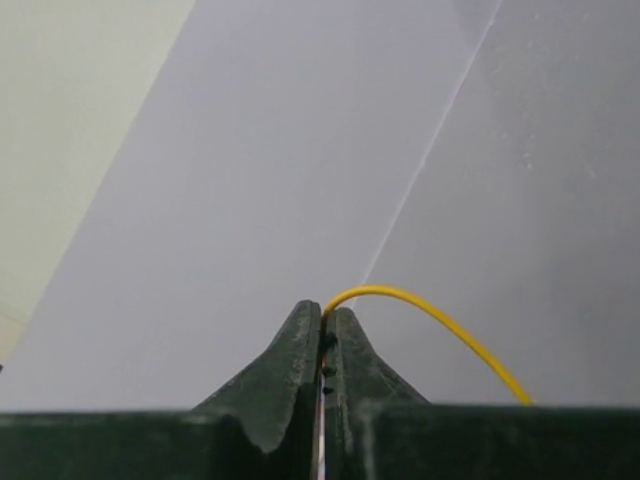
Question: Does point 608,194 sit beyond the 19 inches mark from the camera?
Answer: yes

Question: Report the point-to-point distance between point 318,282 and point 447,353. Measure in inches. Tell me briefly.
Answer: They're about 7 inches apart.

Question: Estimate the camera's range to point 511,136. Measure in inches. Tell me briefly.
Answer: Point 511,136 sits about 30 inches away.

Question: Next, the distance between point 264,50 and point 511,136. Measure in inches. Tell me briefly.
Answer: approx 13 inches

Question: depth of point 600,67
Measure in inches. Tell me briefly.
Answer: 30 inches.

Question: Estimate the camera's range to point 447,353. Measure in inches. Tell me briefly.
Answer: I'd estimate 29 inches.

